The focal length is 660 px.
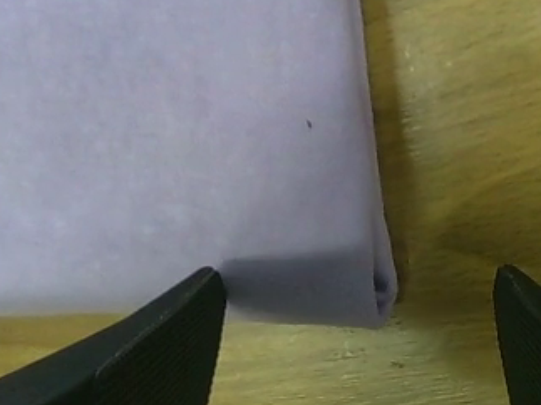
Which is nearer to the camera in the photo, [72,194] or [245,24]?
[245,24]

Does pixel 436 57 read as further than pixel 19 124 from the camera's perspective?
No

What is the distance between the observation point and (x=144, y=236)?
0.173 m

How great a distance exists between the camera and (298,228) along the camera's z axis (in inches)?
6.16

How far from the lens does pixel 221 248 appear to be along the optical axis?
6.50 inches

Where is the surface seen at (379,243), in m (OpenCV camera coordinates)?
(0.026, 0.010, 0.153)

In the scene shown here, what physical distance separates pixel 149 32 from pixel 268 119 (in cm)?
3.6

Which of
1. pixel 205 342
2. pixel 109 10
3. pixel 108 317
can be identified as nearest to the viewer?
pixel 205 342

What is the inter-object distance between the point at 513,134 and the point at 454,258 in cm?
3.4

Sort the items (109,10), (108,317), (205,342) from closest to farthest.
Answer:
(205,342)
(109,10)
(108,317)

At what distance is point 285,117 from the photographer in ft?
0.505

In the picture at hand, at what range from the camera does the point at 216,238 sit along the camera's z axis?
0.542 feet

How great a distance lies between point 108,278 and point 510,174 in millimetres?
106

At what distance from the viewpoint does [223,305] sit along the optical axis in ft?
0.515

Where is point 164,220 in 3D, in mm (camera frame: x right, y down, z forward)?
(-26, 4, 170)

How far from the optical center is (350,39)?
0.484 feet

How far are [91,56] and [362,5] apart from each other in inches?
2.67

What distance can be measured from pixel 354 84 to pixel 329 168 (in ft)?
0.065

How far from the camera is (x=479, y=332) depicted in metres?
0.158

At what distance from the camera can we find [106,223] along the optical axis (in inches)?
6.96

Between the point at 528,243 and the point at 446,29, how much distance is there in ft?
0.178

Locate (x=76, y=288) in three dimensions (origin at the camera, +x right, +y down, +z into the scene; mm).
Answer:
(-51, 23, 185)

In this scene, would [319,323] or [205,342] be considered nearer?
[205,342]
